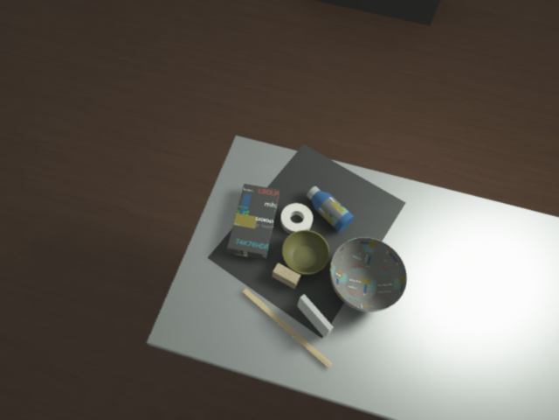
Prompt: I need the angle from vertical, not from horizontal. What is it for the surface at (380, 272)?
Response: 48 deg

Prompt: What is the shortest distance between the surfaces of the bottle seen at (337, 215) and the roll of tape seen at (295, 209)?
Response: 0.5 inches

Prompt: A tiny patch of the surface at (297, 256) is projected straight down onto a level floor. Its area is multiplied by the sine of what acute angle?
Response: 87 deg

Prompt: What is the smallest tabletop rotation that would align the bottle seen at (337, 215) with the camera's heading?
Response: 47 deg

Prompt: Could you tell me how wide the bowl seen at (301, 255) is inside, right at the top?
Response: 3.6 inches

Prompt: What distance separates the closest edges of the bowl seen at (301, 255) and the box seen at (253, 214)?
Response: 1.2 inches

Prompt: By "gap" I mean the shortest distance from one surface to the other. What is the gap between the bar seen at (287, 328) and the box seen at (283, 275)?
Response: 2.1 inches

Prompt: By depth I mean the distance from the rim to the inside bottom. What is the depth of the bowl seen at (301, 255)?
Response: 1.2 inches

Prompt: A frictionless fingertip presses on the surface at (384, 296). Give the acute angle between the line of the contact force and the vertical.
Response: 47 deg

